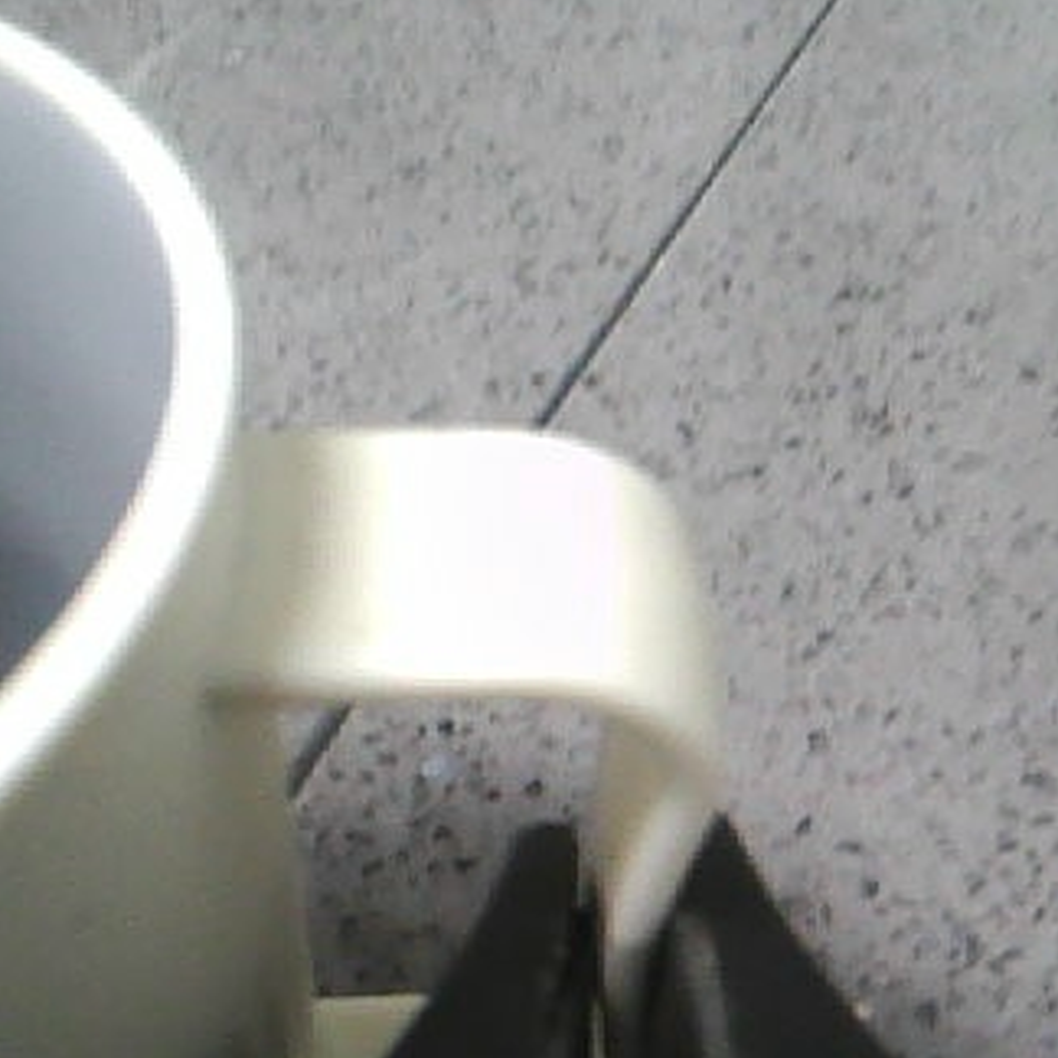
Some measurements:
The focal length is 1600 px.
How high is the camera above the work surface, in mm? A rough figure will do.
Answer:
approximately 150 mm
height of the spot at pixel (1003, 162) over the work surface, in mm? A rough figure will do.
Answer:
approximately 0 mm
